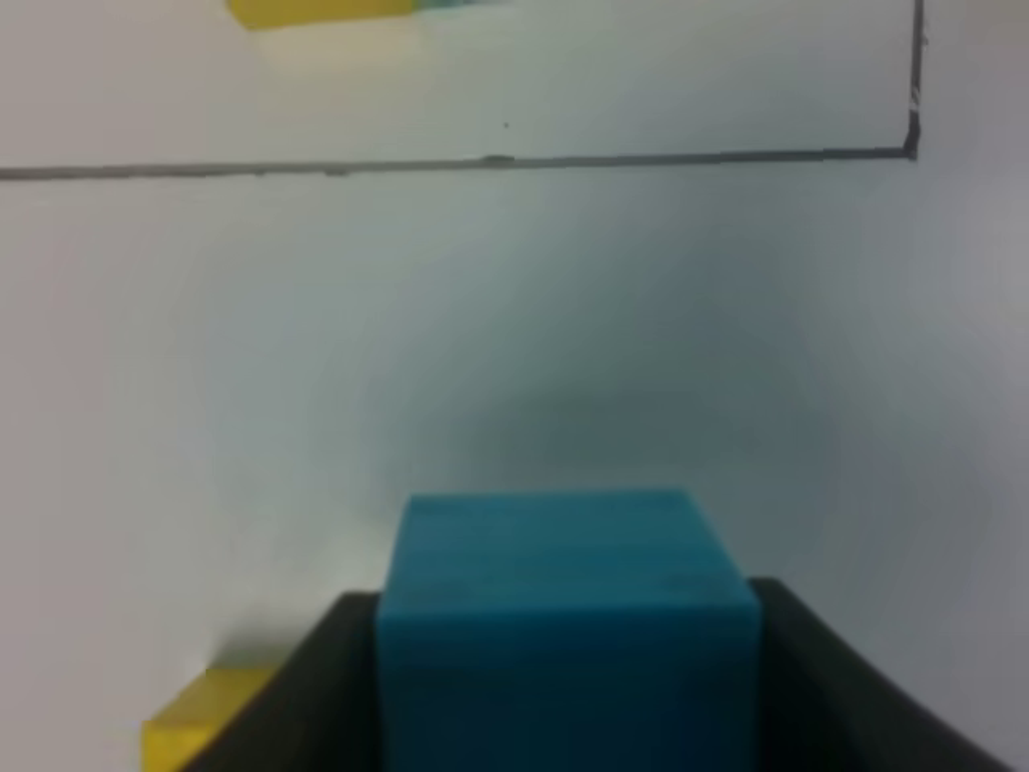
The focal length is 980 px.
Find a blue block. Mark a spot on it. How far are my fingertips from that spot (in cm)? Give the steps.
Where the fingertips would meet: pixel (538, 631), depth ≈ 12.0 cm
Blue block: pixel (573, 631), depth ≈ 10.1 cm
Forward = object depth - fingertip depth = 10.1 - 12.0 = -1.9 cm
Right of the fingertips ≈ 0.3 cm
Down from the fingertips ≈ -0.5 cm
Total distance = √(forward² + right² + down²) = √((-1.9)² + 0.3² + (-0.5)²) = 2.0 cm
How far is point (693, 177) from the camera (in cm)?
22.4
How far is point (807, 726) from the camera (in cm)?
9.3
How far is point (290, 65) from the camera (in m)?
0.228
